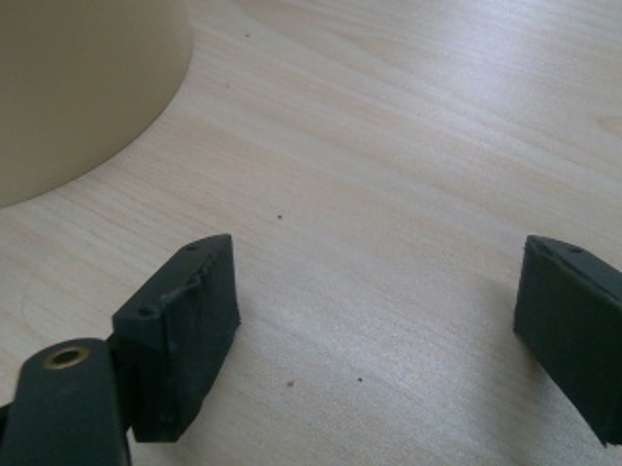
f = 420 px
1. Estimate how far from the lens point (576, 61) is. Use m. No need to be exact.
0.15 meters
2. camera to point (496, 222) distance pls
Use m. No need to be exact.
0.12 meters
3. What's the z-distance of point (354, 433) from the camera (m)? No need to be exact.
0.10 meters
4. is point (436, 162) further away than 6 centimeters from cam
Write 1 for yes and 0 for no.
1
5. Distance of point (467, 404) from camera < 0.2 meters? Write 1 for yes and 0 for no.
1
